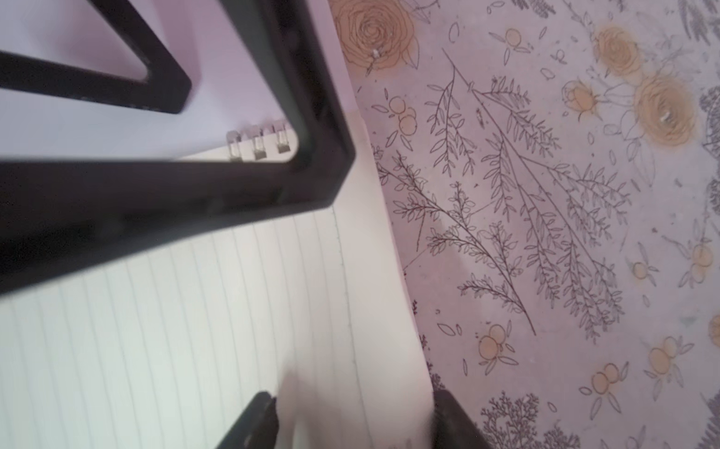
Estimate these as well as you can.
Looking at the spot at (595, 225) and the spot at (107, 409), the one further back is the spot at (595, 225).
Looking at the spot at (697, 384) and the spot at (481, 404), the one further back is the spot at (697, 384).
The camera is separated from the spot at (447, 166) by 15.5 centimetres.
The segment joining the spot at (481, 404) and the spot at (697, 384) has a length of 12.3 centimetres.
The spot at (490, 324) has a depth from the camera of 14.9 centimetres.
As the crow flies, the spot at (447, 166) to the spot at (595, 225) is 8.6 centimetres.
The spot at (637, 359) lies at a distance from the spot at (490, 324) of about 8.3 centimetres.
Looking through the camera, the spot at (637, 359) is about 16.2 centimetres away.
